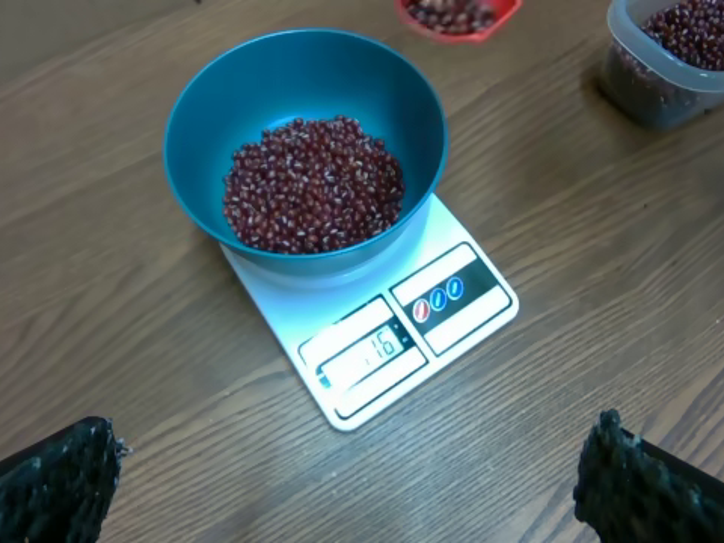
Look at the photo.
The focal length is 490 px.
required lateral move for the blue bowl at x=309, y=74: Left
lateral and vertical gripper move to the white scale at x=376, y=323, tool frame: Right 0.5 inches, then down 4.0 inches
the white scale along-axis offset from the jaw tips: 8.2 inches
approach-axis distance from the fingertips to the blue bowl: 11.8 inches
